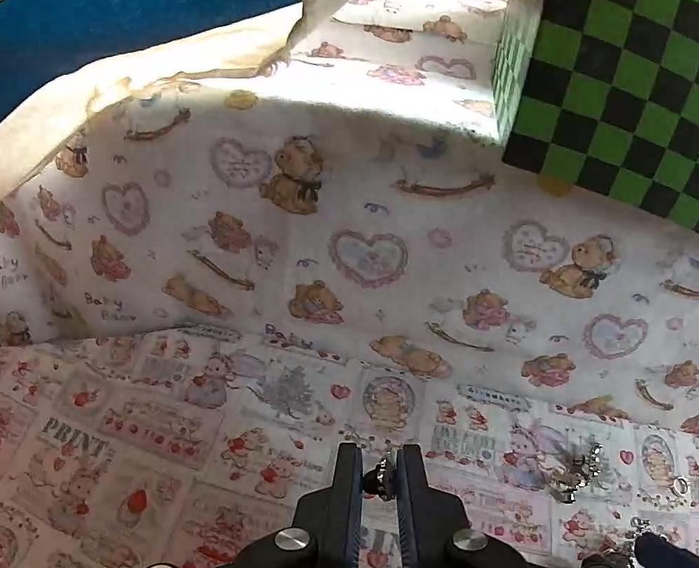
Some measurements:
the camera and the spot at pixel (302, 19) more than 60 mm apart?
Yes

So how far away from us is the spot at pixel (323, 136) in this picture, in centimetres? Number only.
16.8

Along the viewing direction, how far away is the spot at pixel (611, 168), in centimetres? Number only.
12.2

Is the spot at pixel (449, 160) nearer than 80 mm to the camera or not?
No

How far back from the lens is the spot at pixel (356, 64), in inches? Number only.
8.5

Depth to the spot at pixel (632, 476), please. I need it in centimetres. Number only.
19.0

